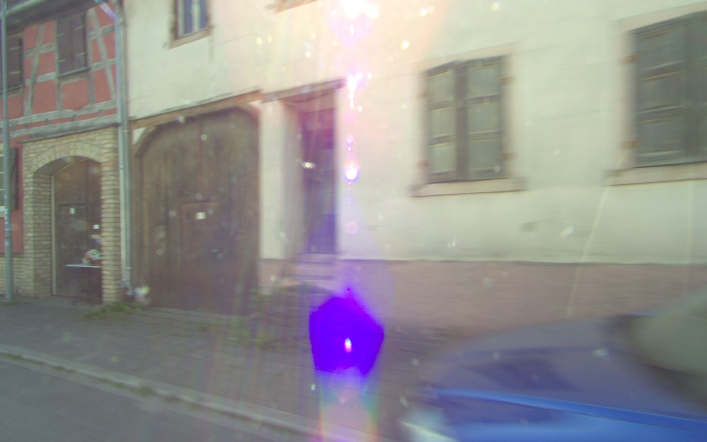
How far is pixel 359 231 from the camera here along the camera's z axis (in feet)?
18.4

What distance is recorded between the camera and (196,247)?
7232 mm

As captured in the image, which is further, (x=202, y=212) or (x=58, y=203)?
(x=58, y=203)

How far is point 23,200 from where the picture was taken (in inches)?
358

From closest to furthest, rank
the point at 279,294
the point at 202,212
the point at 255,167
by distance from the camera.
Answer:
1. the point at 279,294
2. the point at 255,167
3. the point at 202,212

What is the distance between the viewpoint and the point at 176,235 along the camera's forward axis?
24.4 feet

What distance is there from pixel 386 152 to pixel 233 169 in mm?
2851

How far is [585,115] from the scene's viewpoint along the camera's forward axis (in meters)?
4.45

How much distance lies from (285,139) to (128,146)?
137 inches

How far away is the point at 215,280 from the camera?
700cm

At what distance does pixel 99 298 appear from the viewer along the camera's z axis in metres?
7.86

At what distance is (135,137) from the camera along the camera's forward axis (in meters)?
7.62

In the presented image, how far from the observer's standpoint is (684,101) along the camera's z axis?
3994 millimetres

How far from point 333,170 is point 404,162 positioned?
5.06 feet

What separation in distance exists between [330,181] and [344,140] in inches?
76.1

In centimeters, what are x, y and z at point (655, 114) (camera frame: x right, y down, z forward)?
(300, -102, 412)

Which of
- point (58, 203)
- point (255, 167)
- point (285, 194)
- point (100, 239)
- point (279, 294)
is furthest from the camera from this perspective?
point (58, 203)

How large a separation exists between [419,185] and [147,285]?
565cm

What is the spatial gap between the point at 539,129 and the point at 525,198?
0.77 meters

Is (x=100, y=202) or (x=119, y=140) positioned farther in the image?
(x=100, y=202)

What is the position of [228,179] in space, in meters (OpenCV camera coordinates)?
(-2.13, -0.68, 6.91)

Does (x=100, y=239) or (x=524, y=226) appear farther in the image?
(x=100, y=239)

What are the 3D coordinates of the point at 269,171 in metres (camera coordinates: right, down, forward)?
(-1.28, -0.72, 6.21)
